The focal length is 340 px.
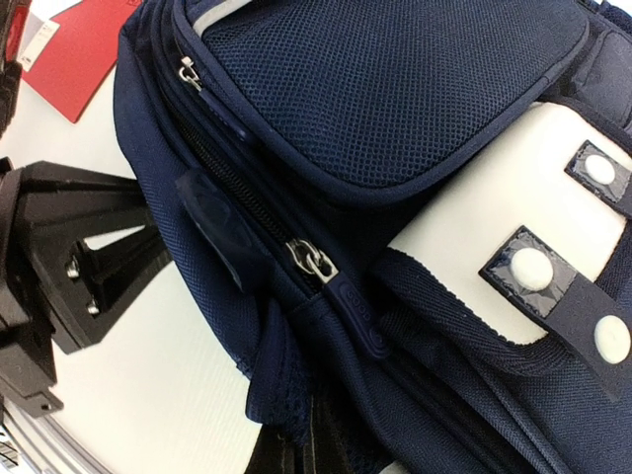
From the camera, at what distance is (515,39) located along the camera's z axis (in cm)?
11.1

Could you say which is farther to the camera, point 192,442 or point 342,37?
point 192,442

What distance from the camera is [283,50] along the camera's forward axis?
10.5cm

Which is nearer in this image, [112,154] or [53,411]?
[53,411]

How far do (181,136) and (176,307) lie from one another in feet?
0.523

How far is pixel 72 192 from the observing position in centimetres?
9.8

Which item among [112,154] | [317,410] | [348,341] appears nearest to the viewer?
[317,410]

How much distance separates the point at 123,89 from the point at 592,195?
177 mm

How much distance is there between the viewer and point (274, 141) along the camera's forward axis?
0.102 metres

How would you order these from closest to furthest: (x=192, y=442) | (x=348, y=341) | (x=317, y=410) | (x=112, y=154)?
(x=317, y=410)
(x=348, y=341)
(x=192, y=442)
(x=112, y=154)

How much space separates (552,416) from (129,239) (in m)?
0.176

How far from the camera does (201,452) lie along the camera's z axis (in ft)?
0.693

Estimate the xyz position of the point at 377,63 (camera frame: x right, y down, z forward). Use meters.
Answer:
(0.024, -0.061, 0.107)

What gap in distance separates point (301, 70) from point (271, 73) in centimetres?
1.0

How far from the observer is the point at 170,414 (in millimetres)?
221

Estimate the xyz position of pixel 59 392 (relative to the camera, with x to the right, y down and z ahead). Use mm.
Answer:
(-245, 152, 249)

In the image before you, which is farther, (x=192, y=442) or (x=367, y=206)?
(x=192, y=442)

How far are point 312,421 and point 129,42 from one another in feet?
0.519

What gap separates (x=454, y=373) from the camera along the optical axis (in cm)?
8.8

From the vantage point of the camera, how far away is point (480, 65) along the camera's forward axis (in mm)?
106

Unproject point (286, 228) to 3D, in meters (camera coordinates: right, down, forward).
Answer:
(-0.007, -0.003, 0.101)

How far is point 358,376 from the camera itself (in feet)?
0.299

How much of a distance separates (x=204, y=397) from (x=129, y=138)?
0.189m
